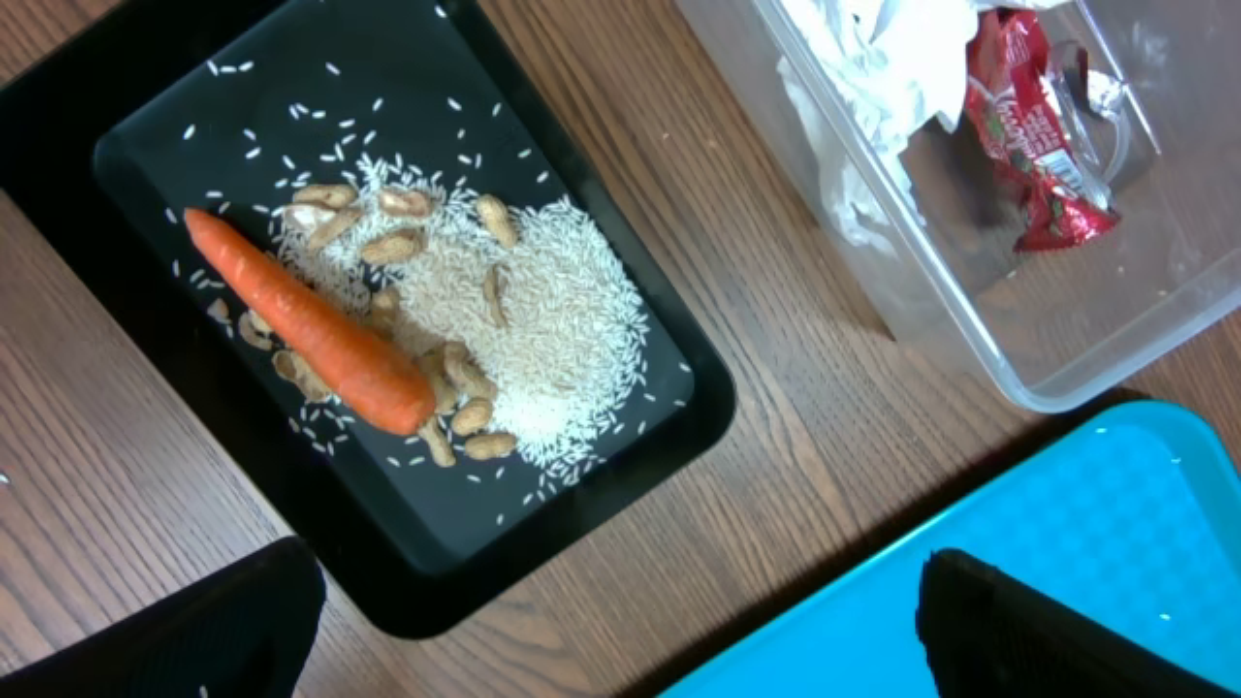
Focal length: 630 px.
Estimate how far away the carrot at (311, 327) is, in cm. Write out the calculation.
True span ≈ 13.1 cm
Edge pixels: (188, 227), (423, 419)
Span in pixels = √((423 - 188)² + (419 - 227)²) = 303 px
Depth = focal length · true span / span in pixels = 630 · 13.1 / 303 = 27.2 cm
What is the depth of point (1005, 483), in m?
0.315
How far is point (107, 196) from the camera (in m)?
0.274
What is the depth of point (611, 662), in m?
0.324
